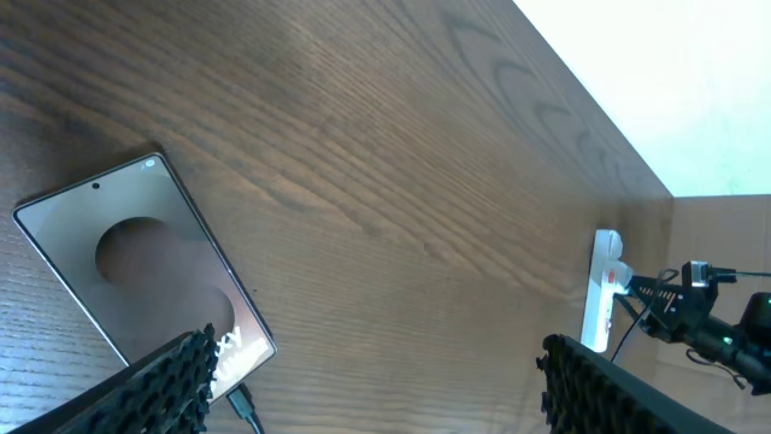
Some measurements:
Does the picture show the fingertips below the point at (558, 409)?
No.
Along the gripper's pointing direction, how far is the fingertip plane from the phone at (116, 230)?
The along-axis distance from the fingertips to the phone works out to 0.128 meters.
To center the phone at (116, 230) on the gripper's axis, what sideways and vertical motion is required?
In the tool frame, pointing the fingers straight at the phone at (116, 230) calls for a shift of 0.158 meters to the left and 0.034 meters down.
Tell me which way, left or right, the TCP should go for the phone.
Relative to my fingers, the phone is on my left.
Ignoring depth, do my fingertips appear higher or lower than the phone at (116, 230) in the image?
In the image, the fingertips appear lower than the phone at (116, 230).
